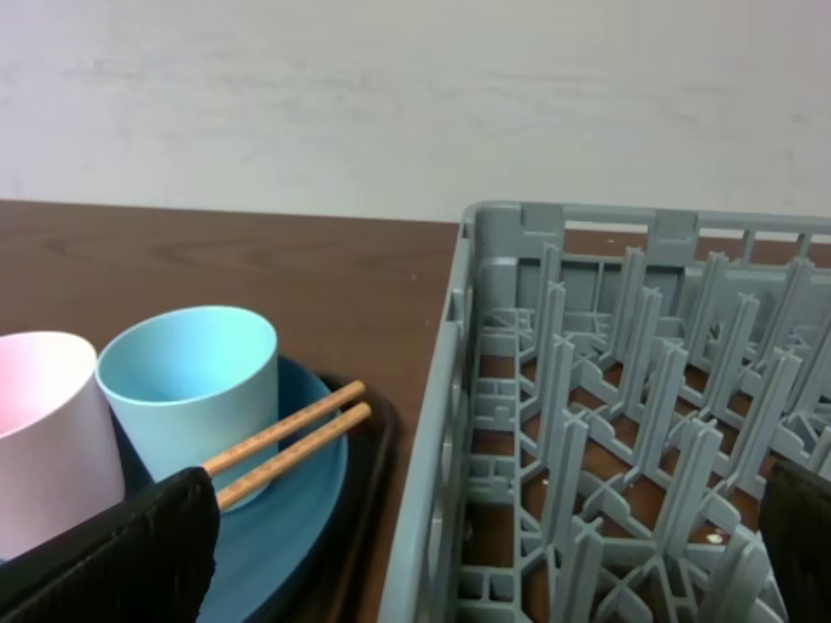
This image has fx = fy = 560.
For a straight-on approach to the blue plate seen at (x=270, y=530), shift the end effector 4 inches left and 6 inches down.
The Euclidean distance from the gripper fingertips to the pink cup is 9 inches.
